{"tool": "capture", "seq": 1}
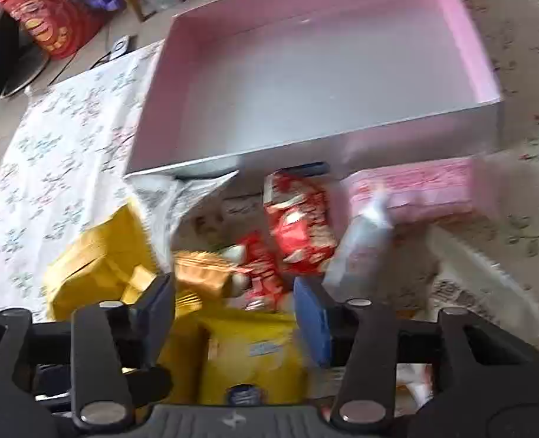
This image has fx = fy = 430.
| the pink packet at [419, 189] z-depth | 0.23 meters |
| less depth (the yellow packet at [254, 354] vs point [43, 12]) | the yellow packet at [254, 354] |
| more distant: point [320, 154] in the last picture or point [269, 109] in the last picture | point [269, 109] in the last picture |
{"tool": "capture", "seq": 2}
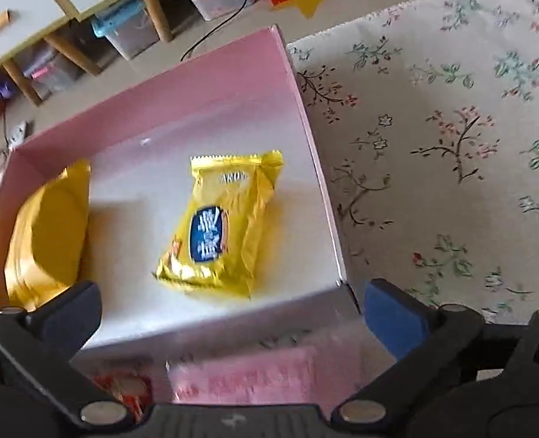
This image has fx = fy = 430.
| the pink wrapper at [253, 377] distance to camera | 0.19 meters |
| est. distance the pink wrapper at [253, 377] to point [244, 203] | 0.09 meters |
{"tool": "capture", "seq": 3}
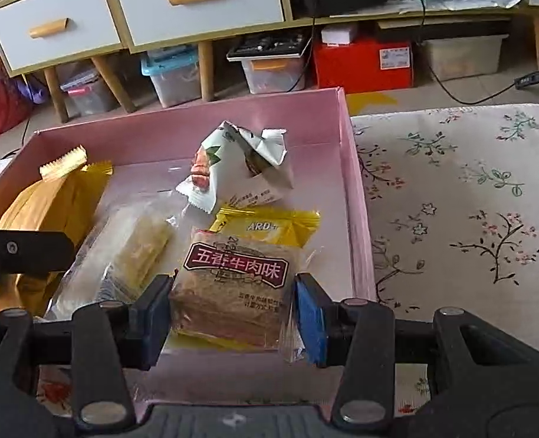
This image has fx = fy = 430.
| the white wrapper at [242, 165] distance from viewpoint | 0.24 meters |
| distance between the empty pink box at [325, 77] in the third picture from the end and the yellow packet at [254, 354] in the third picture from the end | 0.22 meters |
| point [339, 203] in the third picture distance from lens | 0.27 meters |
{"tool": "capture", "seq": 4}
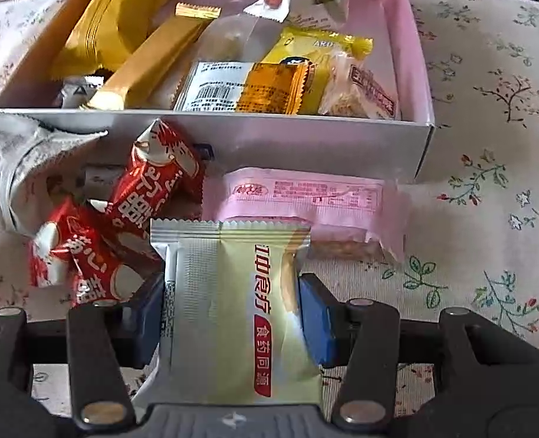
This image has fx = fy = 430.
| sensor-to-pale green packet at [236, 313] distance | 0.13 meters |
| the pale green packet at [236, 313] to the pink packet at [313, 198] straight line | 0.08 meters |
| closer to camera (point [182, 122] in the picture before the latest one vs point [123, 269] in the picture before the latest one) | point [123, 269] in the picture before the latest one |
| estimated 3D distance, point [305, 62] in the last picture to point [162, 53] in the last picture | 0.09 meters |
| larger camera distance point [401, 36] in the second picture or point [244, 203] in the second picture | point [401, 36] in the second picture |
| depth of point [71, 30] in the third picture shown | 0.92 meters |
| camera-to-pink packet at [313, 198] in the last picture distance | 0.20 meters |
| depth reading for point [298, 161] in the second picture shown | 0.27 meters |
